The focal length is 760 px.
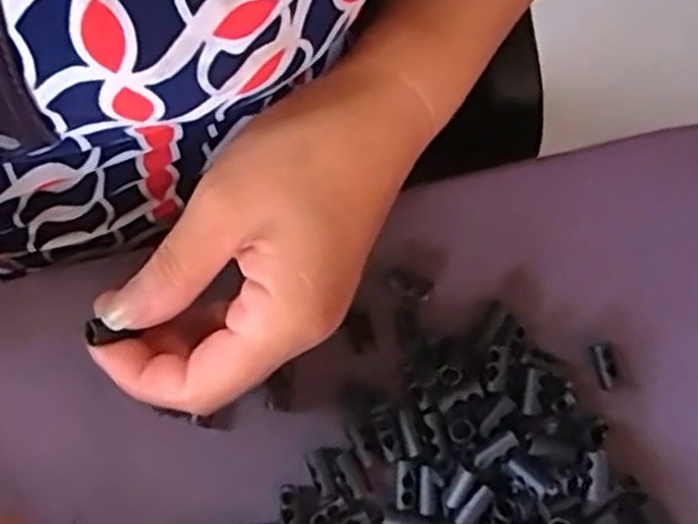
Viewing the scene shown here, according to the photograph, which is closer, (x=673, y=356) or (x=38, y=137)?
(x=38, y=137)

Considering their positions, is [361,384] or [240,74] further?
[361,384]

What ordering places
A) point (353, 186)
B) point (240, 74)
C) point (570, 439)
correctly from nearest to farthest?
1. point (240, 74)
2. point (353, 186)
3. point (570, 439)

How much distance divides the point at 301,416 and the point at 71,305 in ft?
0.358

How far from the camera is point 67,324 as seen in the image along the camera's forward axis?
0.321 meters

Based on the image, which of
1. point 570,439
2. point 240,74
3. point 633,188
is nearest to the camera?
point 240,74

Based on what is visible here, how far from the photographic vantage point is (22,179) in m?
0.286

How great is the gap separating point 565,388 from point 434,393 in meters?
0.051

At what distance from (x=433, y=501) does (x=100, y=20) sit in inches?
8.14

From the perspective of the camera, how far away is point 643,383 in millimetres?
304

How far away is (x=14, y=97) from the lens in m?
0.215

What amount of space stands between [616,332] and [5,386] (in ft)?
0.809

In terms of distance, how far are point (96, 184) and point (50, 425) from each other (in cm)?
9.8

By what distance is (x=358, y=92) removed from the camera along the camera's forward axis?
9.73 inches

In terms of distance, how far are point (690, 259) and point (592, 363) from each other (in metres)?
0.058

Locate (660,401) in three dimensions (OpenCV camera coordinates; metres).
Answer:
(0.125, 0.056, 0.302)

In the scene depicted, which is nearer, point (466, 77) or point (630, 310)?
point (466, 77)

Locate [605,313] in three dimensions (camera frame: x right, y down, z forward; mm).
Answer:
(106, 21, 311)

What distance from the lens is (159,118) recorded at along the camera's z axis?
0.233 m

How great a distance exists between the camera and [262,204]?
0.772ft

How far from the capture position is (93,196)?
292 mm

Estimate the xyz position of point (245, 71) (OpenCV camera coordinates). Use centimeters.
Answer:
(-3.0, -5.5, 22.0)

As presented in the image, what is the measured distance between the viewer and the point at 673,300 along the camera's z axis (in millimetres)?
304
